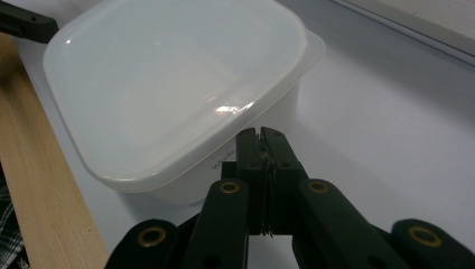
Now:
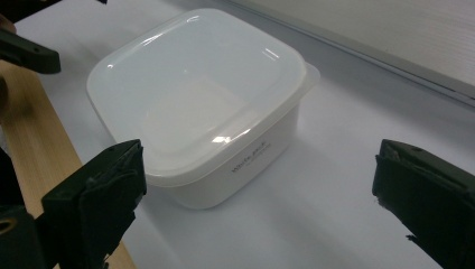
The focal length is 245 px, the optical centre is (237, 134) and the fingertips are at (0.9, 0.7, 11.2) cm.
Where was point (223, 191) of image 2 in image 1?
[206, 186]
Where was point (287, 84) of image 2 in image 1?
[282, 60]
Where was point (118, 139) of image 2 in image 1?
[77, 140]
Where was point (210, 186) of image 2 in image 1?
[189, 184]
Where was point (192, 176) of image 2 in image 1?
[159, 181]
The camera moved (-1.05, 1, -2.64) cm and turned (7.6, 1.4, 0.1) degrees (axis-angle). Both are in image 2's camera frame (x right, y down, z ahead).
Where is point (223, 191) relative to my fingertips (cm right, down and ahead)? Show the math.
In image 1: (206, 186)
Lens distortion: small
With the camera's turn undone = (206, 186) rotated by (-7.6, -1.4, -0.1) degrees = (199, 221)
Parallax in y = 221 - 191 = 30 px
Pixels from centre = 221 - 134 = 87 px
Depth = (focal length * move down - pixels from centre * move ahead) / parallax = (245 * 1 - 87 * (-2.64)) / 30 = (245 - (-229.68)) / 30 = 474.68 / 30 = 15.8 cm
Right of the camera = (x - centre x) * depth / focal length = (223 - 237) * 15.8 / 245 = -0.9 cm
Down from the camera = (y - centre y) * depth / focal length = (191 - 134) * 15.8 / 245 = 3.7 cm
Offset = (right, down, depth) - fingertips = (-0.9, 3.7, 15.8) - (0.9, 0.7, 11.2) = (-1.8, 3.0, 4.6) cm
Between the fingers? no
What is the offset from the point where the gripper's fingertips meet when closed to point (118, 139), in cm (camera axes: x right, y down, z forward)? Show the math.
In image 1: (77, 140)
Lens distortion: small
With the camera's turn undone = (77, 140) rotated by (-7.6, -1.4, -0.1) degrees = (66, 173)
Parallax in x = 66 - 118 = -52 px
Pixels from centre = 66 - 237 = -171 px
Depth = (focal length * move right - pixels from centre * move ahead) / parallax = (245 * (-1.05) - (-171) * (-2.64)) / (-52) = (-257.25 - 451.44) / (-52) = -708.69 / (-52) = 13.6 cm
Right of the camera = (x - centre x) * depth / focal length = (118 - 237) * 13.6 / 245 = -6.6 cm
Down from the camera = (y - centre y) * depth / focal length = (139 - 134) * 13.6 / 245 = 0.3 cm
Offset = (right, down, depth) - fingertips = (-6.6, 0.3, 13.6) - (0.9, 0.7, 11.2) = (-7.5, -0.4, 2.4) cm
Between the fingers? no
